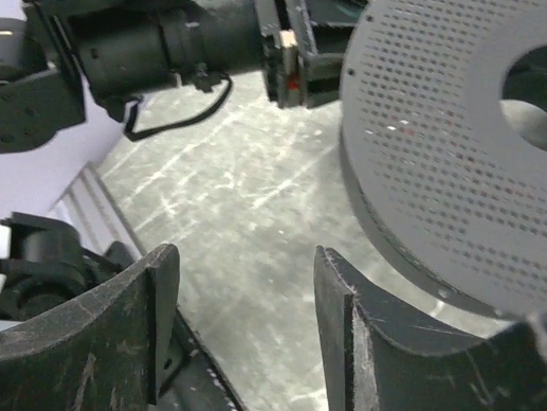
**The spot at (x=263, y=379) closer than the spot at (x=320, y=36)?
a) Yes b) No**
b) No

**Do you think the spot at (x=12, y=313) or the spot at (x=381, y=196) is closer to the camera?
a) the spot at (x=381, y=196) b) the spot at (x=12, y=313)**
a) the spot at (x=381, y=196)

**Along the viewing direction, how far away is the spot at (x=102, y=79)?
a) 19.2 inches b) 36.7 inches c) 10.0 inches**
c) 10.0 inches

